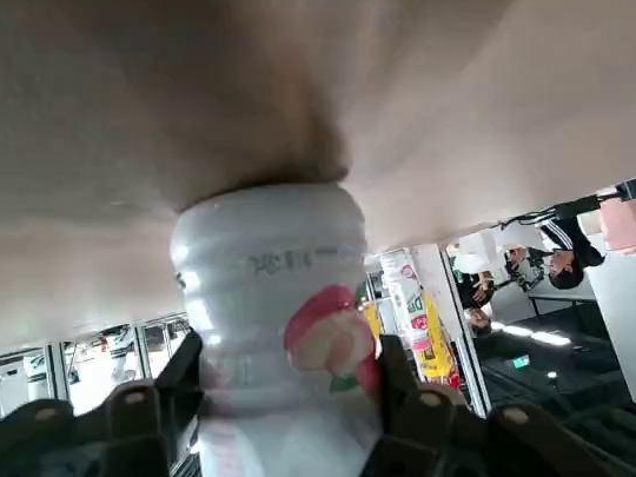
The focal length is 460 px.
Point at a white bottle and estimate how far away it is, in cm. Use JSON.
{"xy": [266, 258], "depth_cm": 11.4}
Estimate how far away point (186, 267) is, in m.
0.122
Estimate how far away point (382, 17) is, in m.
0.061
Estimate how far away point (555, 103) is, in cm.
12.3
